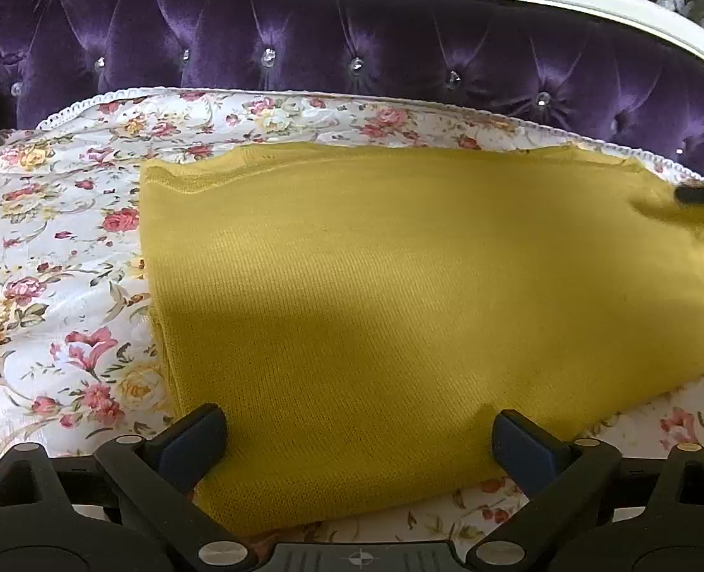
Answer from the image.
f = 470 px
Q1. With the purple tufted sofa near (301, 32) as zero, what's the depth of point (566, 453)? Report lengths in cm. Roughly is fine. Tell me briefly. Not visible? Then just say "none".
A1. Estimated -33 cm.

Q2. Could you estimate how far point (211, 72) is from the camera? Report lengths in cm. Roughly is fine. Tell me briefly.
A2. Roughly 44 cm from the viewpoint.

